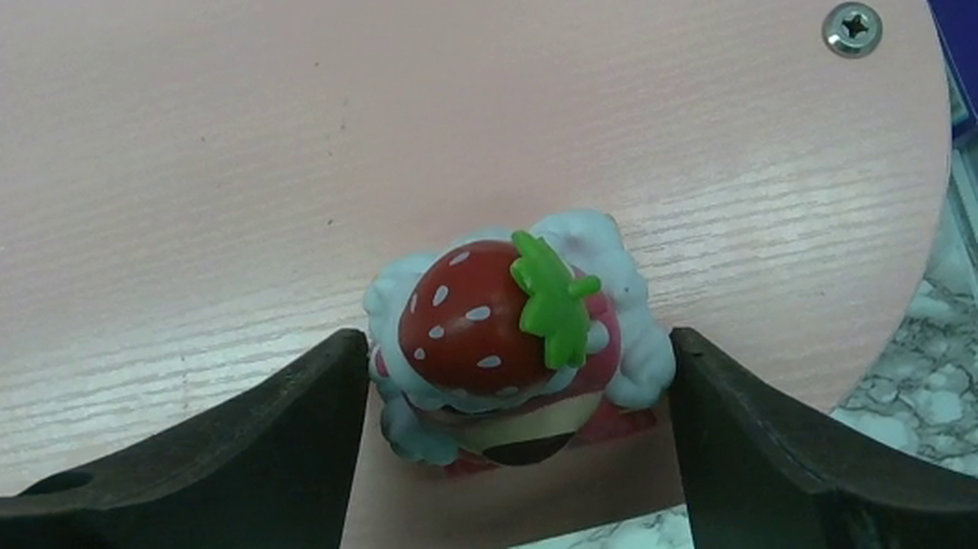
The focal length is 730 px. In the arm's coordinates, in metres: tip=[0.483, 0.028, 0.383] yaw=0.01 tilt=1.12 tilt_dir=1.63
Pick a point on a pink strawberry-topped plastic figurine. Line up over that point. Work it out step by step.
Pink strawberry-topped plastic figurine: at (522, 345)
Where the gripper would land: (515, 342)
Offset right in the image ≈ 0.010 m
Offset up in the image ≈ -0.008 m
Image right, in the arm's axes = (cos(yaw), sin(yaw)) = (cos(0.01), sin(0.01)) = (1.000, 0.010)
Image up, in the arm's axes = (-sin(yaw), cos(yaw)) = (-0.010, 1.000)
Move = offset right × image right + offset up × image up = 0.010 × (1.000, 0.010) + (-0.008) × (-0.010, 1.000) = (0.010, -0.008) m
Target = tip + move = (0.483, 0.028) + (0.010, -0.008) = (0.493, 0.020) m
Length of the move = √(0.010² + (-0.008)²) = 0.013 m
Lined up before moving (within 0.02 m)? 0.013 < 0.02, so yes
